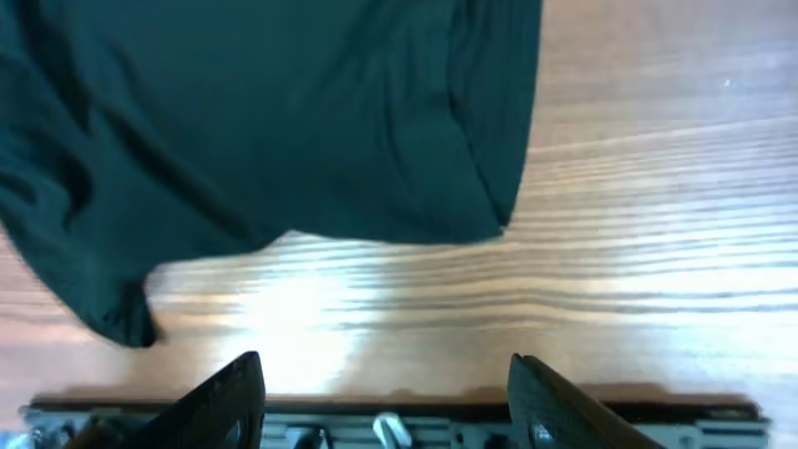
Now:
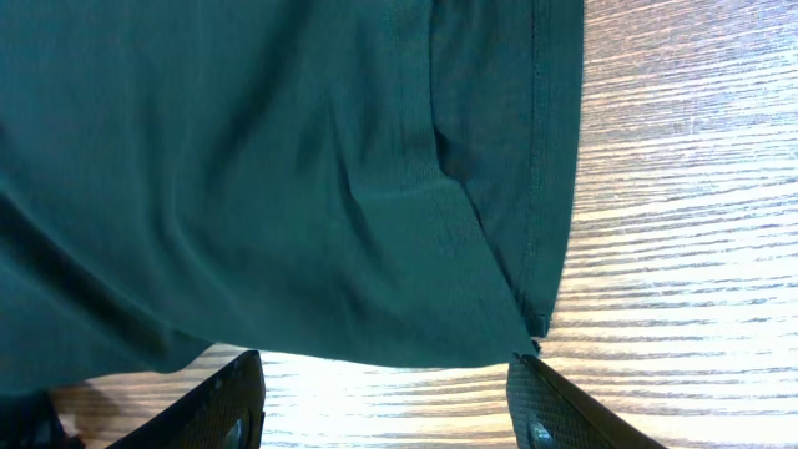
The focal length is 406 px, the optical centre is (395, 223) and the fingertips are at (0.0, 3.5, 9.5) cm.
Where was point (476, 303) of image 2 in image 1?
[466, 204]
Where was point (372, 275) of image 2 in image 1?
[401, 186]
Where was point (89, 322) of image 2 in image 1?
[196, 217]
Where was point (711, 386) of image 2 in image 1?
[604, 257]
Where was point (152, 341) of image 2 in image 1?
[243, 231]
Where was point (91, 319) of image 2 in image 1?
[198, 215]
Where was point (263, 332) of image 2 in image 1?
[327, 223]
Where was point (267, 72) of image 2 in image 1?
[345, 51]
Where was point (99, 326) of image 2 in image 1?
[204, 220]
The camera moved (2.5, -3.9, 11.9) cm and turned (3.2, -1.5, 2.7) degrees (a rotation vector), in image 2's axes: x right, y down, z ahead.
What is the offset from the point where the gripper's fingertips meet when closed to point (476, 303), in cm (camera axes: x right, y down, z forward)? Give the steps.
Match in image 1: (466, 204)
Lens distortion: small
Without the rotation = (466, 204) rotated by (-3.2, 1.5, -2.7) degrees = (476, 223)
Shift in y = 223 − 303 = -80 px
Pixels from centre = 223 − 223 = 0 px
Depth = (focal length × move down − pixels from centre × move ahead) ÷ shift = (406 × (-3.9) − 0 × 11.9) ÷ (-80) = (-1583.4 − 0) ÷ (-80) = -1583.4 ÷ (-80) = 19.8 cm
Right of the camera = (x − centre x) × depth ÷ focal length = (476 − 395) × 19.8 ÷ 406 = 4.0 cm
Down from the camera = (y − centre y) × depth ÷ focal length = (303 − 223) × 19.8 ÷ 406 = 3.9 cm
Offset = (right, down, depth) − fingertips = (4.0, 3.9, 19.8) − (0.0, 3.5, 9.5) = (4.0, 0.4, 10.3) cm
Between the fingers? no
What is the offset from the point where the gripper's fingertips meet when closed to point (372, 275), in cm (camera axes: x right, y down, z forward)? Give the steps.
Match in image 1: (401, 186)
Lens distortion: small
Without the rotation = (401, 186) rotated by (-3.2, 1.5, -2.7) degrees = (410, 208)
Shift in y = 208 − 275 = -67 px
Pixels from centre = 208 − 223 = -15 px
Depth = (focal length × move down − pixels from centre × move ahead) ÷ shift = (406 × (-3.9) − (-15) × 11.9) ÷ (-67) = (-1583.4 − (-178.5)) ÷ (-67) = -1404.9 ÷ (-67) = 21.0 cm
Right of the camera = (x − centre x) × depth ÷ focal length = (372 − 395) × 21.0 ÷ 406 = -1.2 cm
Down from the camera = (y − centre y) × depth ÷ focal length = (275 − 223) × 21.0 ÷ 406 = 2.7 cm
Offset = (right, down, depth) − fingertips = (-1.2, 2.7, 21.0) − (0.0, 3.5, 9.5) = (-1.2, -0.8, 11.5) cm
Between the fingers? no
